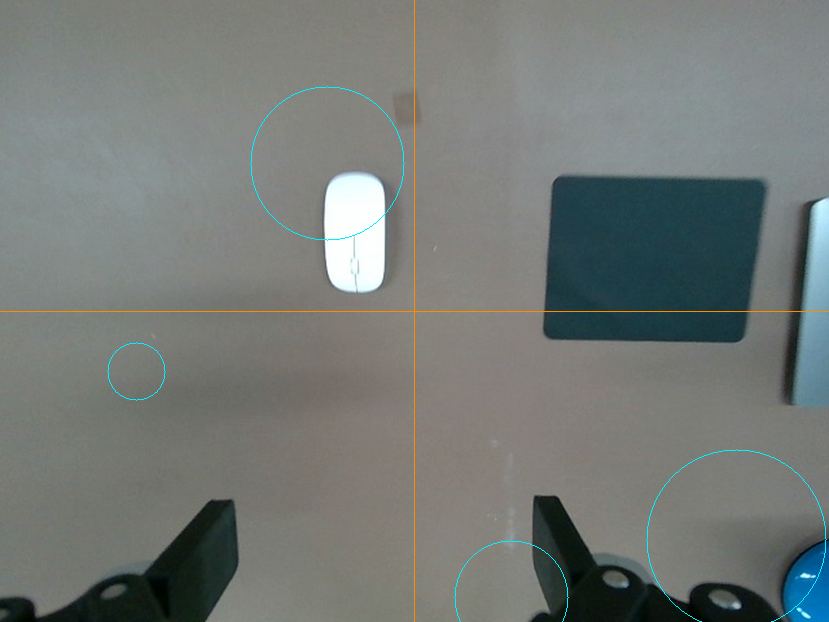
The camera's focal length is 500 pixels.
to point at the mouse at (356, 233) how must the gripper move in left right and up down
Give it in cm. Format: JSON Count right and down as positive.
{"right_cm": -4.9, "down_cm": -11.3}
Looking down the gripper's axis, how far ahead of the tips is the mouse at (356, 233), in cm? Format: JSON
{"result_cm": 32.8}
